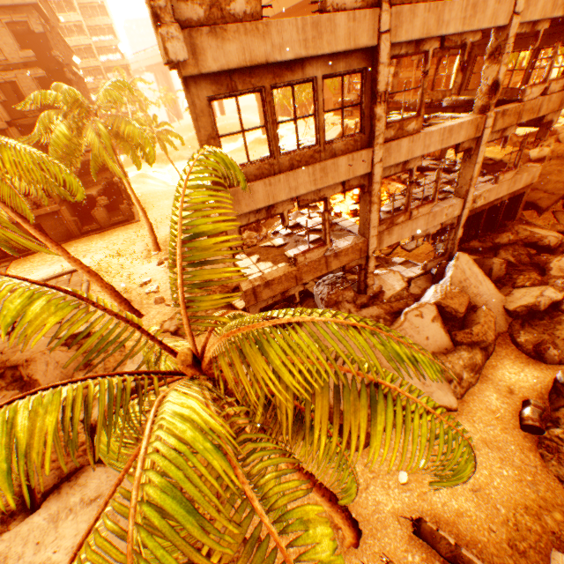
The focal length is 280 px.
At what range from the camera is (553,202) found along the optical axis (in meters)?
14.8

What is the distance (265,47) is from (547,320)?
13.0 metres

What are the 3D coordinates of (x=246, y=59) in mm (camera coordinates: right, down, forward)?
(-733, -4571, 5793)

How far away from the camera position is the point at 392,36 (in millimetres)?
6953

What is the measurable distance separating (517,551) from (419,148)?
10757 millimetres

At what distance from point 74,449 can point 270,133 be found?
6947mm

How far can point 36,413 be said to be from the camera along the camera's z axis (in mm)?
2137

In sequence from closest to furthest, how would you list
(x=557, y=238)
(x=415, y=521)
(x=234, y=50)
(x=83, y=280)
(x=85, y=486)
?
(x=234, y=50), (x=415, y=521), (x=85, y=486), (x=557, y=238), (x=83, y=280)

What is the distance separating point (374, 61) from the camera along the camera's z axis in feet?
23.3

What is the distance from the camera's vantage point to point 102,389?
98.0 inches

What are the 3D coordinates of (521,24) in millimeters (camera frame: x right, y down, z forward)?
(7377, -7948, 8695)

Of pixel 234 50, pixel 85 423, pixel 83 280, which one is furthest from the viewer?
pixel 83 280

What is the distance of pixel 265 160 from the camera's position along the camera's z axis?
23.6 feet

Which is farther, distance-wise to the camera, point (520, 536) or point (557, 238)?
point (557, 238)

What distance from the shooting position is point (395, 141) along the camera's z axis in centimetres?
855

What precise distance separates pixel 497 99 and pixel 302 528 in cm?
1306

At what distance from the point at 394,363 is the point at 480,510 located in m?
7.92

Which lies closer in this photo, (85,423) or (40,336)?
(40,336)

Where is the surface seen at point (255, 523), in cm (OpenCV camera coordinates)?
(-74, 666, 780)

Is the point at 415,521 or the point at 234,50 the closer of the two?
the point at 234,50

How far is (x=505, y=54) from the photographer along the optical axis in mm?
8805

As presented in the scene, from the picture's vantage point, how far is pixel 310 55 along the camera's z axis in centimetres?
630

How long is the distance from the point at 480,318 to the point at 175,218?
438 inches
